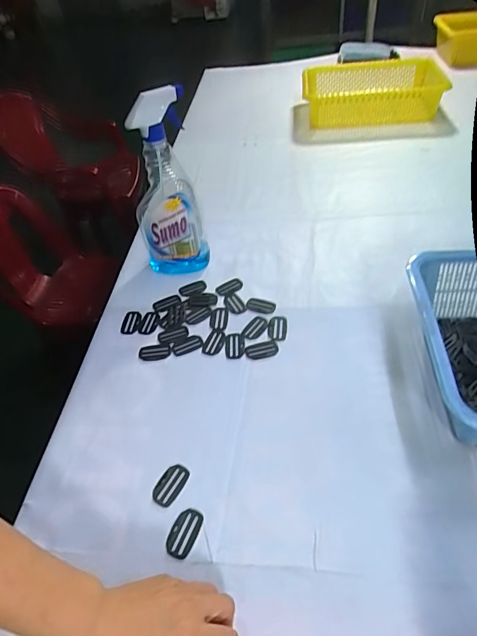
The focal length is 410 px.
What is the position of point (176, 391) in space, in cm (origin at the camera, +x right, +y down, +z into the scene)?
(-8.3, 9.9, 54.7)

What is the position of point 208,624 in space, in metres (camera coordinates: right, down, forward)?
(-0.023, 0.239, 0.317)

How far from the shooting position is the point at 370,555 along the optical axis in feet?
1.26

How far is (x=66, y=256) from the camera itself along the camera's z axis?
1.38 m

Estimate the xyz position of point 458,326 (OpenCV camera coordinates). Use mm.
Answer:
(304, 12, 562)

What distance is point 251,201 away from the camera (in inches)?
32.71

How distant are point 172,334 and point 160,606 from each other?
0.37 m

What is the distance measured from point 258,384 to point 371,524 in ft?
0.69

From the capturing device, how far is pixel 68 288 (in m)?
1.34

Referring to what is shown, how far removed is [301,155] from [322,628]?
96.9cm

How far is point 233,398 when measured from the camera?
20.92 inches

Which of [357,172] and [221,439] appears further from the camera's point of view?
[357,172]

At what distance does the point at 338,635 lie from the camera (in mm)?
346

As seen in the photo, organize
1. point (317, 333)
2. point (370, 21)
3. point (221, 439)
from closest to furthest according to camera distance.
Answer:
point (221, 439) < point (317, 333) < point (370, 21)

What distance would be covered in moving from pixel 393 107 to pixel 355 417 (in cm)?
99.0

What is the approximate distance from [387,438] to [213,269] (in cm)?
39.6

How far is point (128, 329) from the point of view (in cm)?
63.2

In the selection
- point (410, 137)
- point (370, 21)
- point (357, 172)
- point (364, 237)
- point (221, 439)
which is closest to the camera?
point (221, 439)

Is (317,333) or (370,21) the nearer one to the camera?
(317,333)

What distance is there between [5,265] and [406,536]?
127.8 cm

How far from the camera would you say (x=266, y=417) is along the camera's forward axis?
1.664ft

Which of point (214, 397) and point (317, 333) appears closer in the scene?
point (214, 397)

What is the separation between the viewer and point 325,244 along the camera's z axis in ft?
2.45
